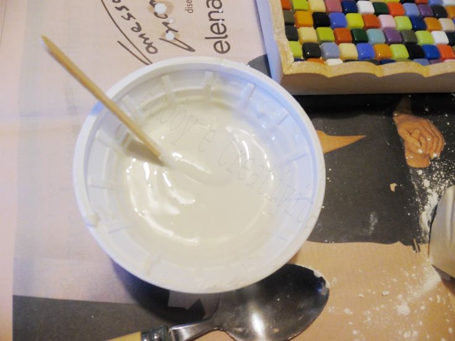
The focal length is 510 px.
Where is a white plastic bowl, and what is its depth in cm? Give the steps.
Location: (209, 235)
Edge pixels: (73, 168), (324, 183)
Apparent span = sqrt((324 - 73)^2 + (183 - 168)^2) = 251 px
Physical span ≈ 11.7 cm
Distance from the camera = focal length * physical span / apparent span = 510 * 11.7 / 251 = 23.8 cm
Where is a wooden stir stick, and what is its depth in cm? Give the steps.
Location: (99, 95)
Edge pixels: (41, 37), (160, 154)
Apparent span = sqrt((160 - 41)^2 + (154 - 37)^2) = 167 px
Physical span ≈ 6.8 cm
Distance from the camera = focal length * physical span / apparent span = 510 * 6.8 / 167 = 20.8 cm
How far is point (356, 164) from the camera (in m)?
0.28
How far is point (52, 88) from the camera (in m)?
0.27
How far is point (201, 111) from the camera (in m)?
0.27
